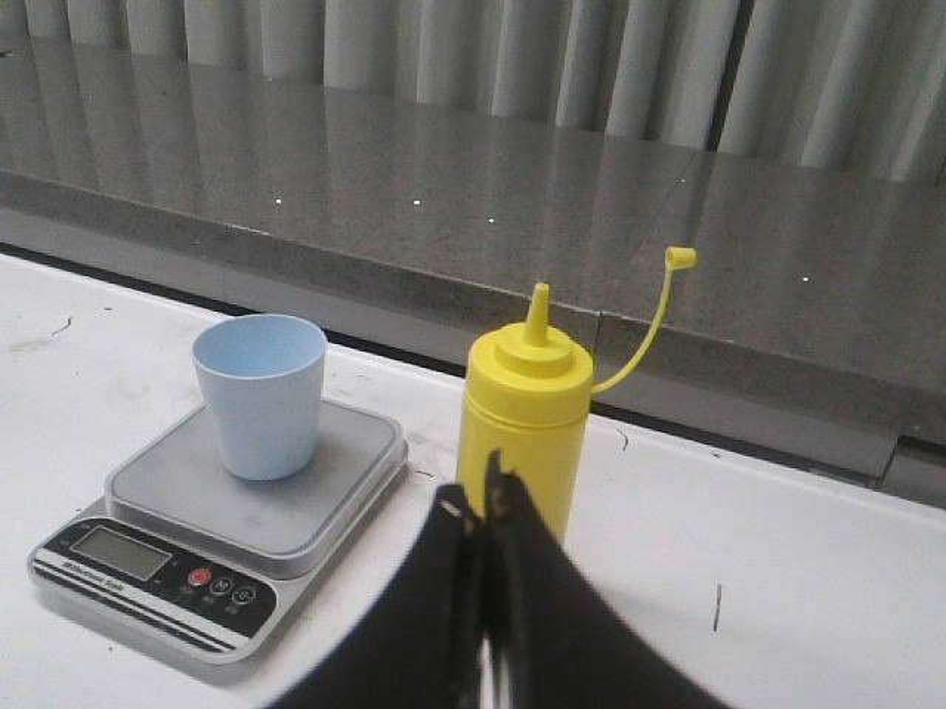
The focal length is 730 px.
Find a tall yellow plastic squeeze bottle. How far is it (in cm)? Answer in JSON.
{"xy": [529, 375], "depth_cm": 34.8}
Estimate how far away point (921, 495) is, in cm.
54.7
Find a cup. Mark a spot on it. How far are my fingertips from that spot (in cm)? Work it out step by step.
Where the fingertips would meet: at (487, 537), depth ≈ 11.7 cm
Cup: at (257, 362), depth ≈ 45.2 cm
Ahead = object depth − fingertip depth = 45.2 − 11.7 = 33.5 cm
Right of the fingertips ≈ -13.3 cm
Down from the fingertips ≈ -1.6 cm
Total distance = √(ahead² + right² + down²) = √(33.5² + (-13.3)² + (-1.6)²) = 36.1 cm
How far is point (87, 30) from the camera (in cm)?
139.3
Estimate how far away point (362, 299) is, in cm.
64.8
